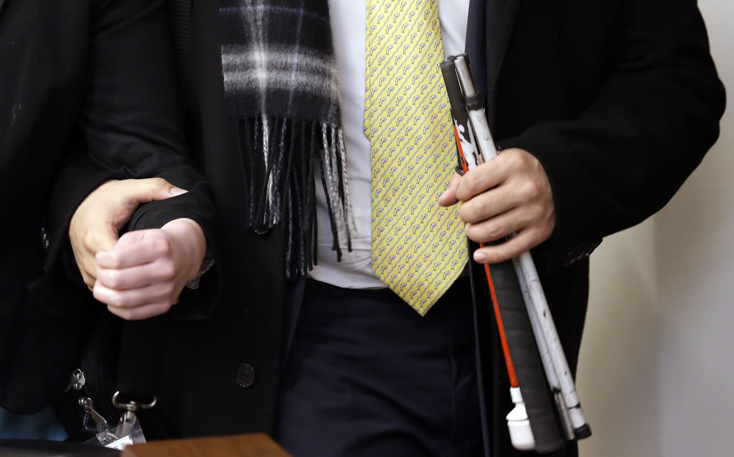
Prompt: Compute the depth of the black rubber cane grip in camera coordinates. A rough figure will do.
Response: approx. 85 centimeters

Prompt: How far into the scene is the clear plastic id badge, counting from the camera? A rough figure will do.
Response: approx. 95 centimeters

